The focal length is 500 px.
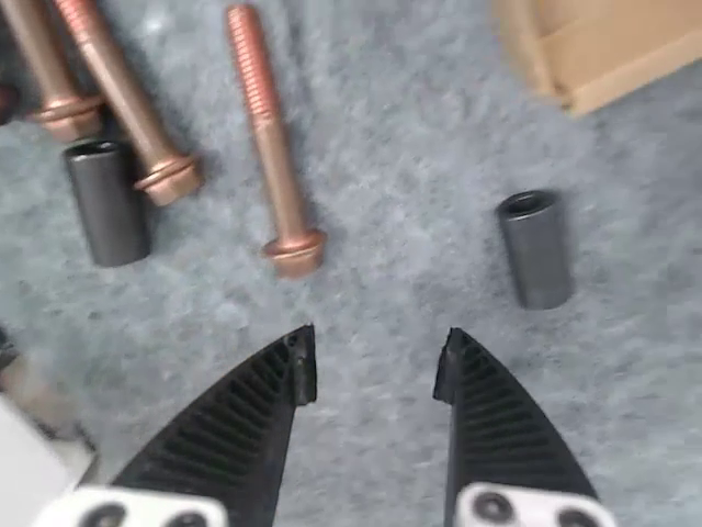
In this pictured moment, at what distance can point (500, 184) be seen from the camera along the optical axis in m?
0.158

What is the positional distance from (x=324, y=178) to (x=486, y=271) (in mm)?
64

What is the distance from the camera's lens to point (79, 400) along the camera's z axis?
199 millimetres

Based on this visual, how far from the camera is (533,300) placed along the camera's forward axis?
0.172 metres

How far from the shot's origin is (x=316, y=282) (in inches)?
6.73

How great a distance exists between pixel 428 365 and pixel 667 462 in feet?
0.416

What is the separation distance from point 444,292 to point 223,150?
88 millimetres

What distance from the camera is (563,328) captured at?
183 mm

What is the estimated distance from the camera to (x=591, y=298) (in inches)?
7.00

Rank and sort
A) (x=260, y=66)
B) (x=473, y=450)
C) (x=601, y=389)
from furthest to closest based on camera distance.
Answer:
1. (x=601, y=389)
2. (x=260, y=66)
3. (x=473, y=450)

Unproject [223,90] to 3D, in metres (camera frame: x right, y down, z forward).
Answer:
(-0.036, -0.049, 0.146)

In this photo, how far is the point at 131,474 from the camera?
0.259 feet

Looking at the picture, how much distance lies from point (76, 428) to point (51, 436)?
0.012m

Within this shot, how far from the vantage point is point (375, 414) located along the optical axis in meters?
0.197

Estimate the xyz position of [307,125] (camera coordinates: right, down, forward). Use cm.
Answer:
(-1.1, -4.0, 14.8)

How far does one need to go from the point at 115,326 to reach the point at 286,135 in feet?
0.321

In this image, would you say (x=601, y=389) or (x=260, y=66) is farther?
(x=601, y=389)

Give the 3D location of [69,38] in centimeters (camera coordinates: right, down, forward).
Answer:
(-7.8, -6.2, 14.1)

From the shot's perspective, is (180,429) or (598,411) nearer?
(180,429)

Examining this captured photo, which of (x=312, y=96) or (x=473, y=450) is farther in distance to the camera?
(x=312, y=96)

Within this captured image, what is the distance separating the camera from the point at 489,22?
5.46 inches

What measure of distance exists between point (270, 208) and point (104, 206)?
0.050 m

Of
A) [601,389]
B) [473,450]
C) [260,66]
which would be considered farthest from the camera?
[601,389]
